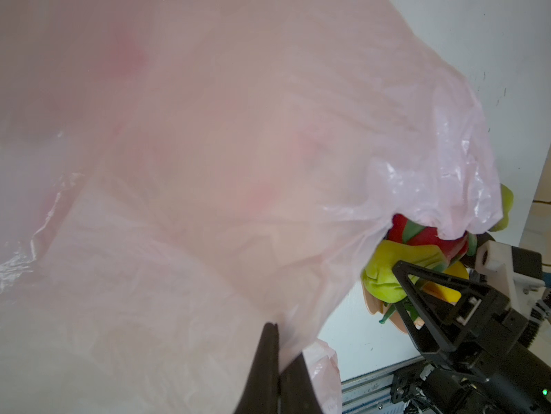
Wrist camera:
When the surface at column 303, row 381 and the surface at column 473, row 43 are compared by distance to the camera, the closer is the surface at column 303, row 381.
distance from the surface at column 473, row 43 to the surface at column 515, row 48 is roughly 12.0 cm
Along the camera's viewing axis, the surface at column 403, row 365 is 48.0 cm out.
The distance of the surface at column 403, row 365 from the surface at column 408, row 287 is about 34.8 cm.
